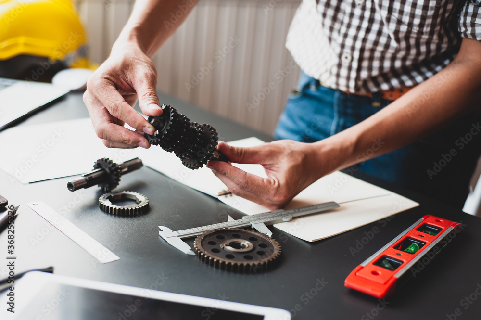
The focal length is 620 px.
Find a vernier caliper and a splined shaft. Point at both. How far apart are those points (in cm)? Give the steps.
Vernier caliper: pixel (241, 223), depth ≈ 82.1 cm
Splined shaft: pixel (185, 138), depth ≈ 83.3 cm
Gap in the image plane ≈ 13.5 cm
Depth gap = 83.3 - 82.1 = 1.2 cm
Straight-line distance = √(gap in the image plane² + depth gap²) = √(13.5² + 1.2²) = 13.6 cm
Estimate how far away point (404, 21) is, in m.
1.085
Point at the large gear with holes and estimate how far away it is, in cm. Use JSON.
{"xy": [237, 249], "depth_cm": 74.9}
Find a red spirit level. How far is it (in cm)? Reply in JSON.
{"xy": [401, 256], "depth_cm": 75.5}
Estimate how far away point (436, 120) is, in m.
1.013
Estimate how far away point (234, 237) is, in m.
0.784
